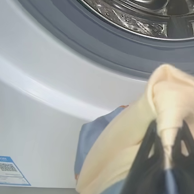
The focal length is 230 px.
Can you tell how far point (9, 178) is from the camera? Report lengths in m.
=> Estimated at 0.488 m.
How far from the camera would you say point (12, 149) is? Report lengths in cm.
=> 41.1 cm, roughly.
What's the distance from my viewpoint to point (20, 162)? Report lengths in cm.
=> Roughly 43.7 cm.
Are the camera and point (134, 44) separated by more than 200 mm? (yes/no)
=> yes
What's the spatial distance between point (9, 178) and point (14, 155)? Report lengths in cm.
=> That's roughly 9.0 cm.
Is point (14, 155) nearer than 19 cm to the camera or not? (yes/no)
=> no
